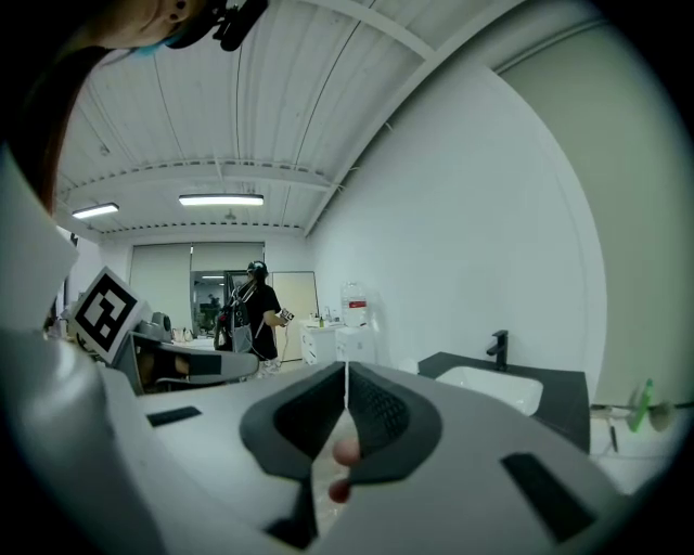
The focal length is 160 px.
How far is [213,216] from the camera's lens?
2533 mm

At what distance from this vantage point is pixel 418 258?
3.584 feet

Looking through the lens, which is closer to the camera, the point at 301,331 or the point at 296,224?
the point at 301,331

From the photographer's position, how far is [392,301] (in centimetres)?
133.9

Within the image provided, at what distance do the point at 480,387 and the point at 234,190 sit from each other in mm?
3276

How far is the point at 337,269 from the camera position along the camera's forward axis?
91.23 inches

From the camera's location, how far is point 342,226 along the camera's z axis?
7.141 feet

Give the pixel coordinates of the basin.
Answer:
(493, 385)

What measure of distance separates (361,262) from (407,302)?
737 millimetres

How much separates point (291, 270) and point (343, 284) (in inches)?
85.55

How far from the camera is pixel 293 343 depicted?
289.8cm

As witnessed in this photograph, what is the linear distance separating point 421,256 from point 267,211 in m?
2.891

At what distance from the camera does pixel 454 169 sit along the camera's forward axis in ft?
2.553

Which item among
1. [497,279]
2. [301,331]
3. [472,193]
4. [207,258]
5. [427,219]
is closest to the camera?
[497,279]

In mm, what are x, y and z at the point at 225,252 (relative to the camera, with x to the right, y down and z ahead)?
(-2671, -579, 3049)

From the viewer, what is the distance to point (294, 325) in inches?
117.55

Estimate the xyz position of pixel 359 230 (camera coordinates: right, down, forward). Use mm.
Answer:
(128, -542, 1789)

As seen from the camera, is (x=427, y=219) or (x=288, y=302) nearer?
(x=427, y=219)
